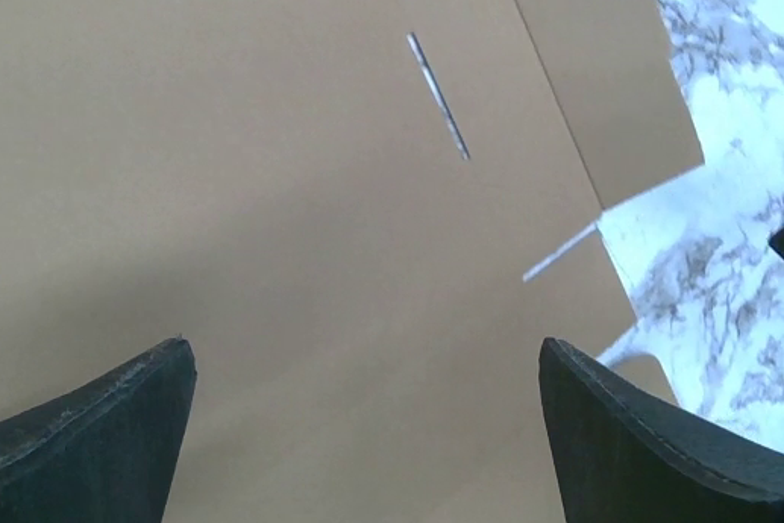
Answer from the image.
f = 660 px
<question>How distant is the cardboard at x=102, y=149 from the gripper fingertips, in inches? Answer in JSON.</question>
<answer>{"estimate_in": 5}</answer>
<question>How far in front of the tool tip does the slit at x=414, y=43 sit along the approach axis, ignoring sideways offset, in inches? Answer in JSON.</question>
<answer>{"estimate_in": 7}</answer>
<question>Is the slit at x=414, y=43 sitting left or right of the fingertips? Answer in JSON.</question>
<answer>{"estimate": "right"}</answer>
